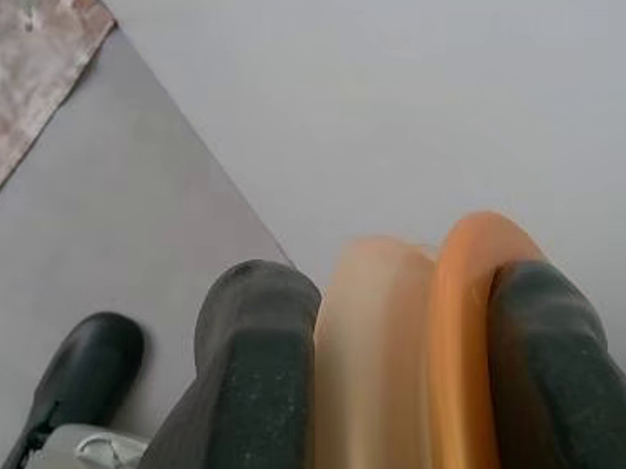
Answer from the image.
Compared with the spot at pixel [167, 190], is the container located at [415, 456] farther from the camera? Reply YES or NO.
NO
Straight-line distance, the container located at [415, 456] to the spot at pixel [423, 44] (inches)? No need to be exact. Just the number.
10
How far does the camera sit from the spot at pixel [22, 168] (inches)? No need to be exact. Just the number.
24
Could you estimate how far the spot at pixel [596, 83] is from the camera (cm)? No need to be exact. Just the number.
23
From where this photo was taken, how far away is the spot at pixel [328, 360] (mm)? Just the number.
83
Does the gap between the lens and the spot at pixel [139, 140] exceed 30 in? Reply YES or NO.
NO
